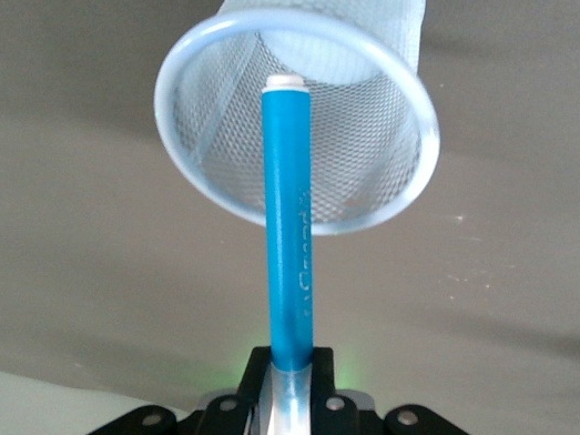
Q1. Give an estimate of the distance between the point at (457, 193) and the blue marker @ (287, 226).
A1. Roughly 17.3 centimetres in a straight line.

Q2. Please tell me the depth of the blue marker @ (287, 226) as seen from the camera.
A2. About 13.7 centimetres.

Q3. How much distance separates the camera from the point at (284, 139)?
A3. 13.1 centimetres from the camera.

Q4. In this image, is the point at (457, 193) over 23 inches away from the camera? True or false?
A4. false

